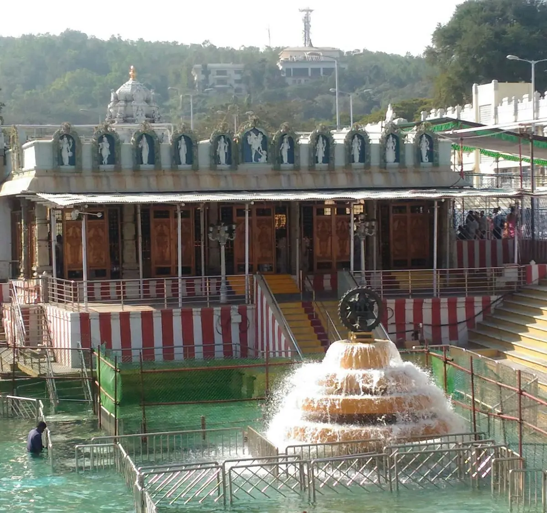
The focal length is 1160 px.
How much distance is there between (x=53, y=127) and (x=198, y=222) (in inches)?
340

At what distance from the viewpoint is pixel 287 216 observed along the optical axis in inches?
1347

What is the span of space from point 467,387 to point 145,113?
29640 mm

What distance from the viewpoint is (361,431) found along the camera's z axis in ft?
64.5

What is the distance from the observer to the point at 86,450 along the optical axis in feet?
71.9

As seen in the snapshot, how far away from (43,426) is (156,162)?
12.7 metres

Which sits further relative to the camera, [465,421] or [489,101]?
[489,101]

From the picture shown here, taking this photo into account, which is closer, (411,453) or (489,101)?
(411,453)

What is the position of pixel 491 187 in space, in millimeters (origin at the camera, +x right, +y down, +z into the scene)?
(6786, -2146, 36094)

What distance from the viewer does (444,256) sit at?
3472 centimetres

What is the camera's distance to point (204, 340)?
1178 inches

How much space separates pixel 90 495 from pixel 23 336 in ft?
40.6

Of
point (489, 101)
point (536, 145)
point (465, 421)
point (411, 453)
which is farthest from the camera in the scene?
point (489, 101)

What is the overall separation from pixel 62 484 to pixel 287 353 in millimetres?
9326

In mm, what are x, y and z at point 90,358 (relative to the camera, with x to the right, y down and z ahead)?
(-4046, 2257, 25594)

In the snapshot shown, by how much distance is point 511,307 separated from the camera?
3070cm

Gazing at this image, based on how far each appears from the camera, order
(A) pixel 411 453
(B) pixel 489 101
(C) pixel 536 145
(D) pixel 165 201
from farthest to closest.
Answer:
(B) pixel 489 101 → (C) pixel 536 145 → (D) pixel 165 201 → (A) pixel 411 453

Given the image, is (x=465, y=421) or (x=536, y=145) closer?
(x=465, y=421)

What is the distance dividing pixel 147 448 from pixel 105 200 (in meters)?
9.65

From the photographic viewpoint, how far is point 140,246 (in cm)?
3272

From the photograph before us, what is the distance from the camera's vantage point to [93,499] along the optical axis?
61.0 ft

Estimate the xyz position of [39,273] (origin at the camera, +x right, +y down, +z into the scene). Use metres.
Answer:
(-6.64, 0.48, 32.91)

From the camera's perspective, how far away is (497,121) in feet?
209
